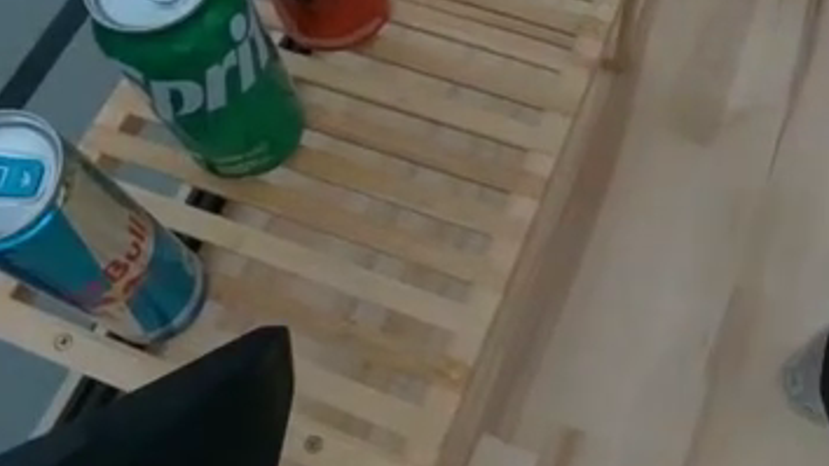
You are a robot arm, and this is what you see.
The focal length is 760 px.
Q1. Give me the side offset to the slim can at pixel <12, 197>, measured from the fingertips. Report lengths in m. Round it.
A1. left by 0.18 m

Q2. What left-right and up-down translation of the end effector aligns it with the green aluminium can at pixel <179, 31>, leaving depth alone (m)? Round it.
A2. left by 0.14 m; up by 0.03 m

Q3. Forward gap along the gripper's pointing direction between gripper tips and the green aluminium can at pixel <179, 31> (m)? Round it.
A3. 0.21 m

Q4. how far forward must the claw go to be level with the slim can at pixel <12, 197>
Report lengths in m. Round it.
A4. 0.15 m

